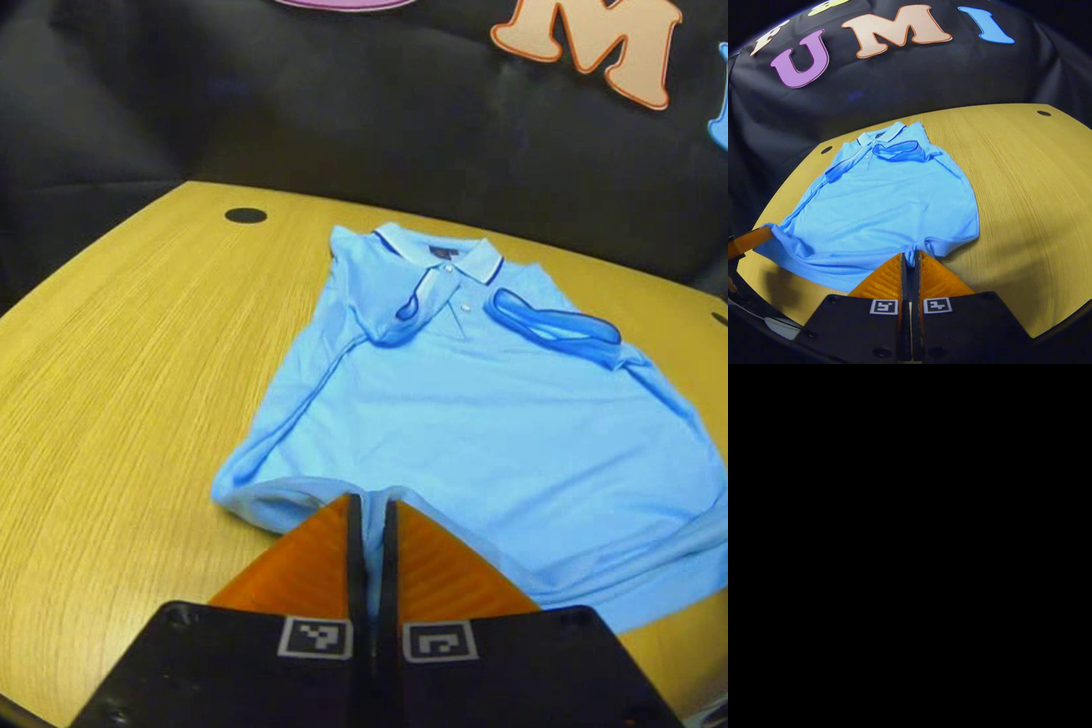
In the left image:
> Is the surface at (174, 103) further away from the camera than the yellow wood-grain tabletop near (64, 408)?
yes
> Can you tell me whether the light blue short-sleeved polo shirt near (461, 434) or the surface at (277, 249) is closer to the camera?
It's the light blue short-sleeved polo shirt near (461, 434).
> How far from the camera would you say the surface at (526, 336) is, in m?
It's about 0.364 m away.
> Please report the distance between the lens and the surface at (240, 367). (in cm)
Its depth is about 27.2 cm.
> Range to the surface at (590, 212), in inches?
Somewhere near 22.6 in.
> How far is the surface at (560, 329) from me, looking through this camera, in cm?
About 36.2 cm from the camera.
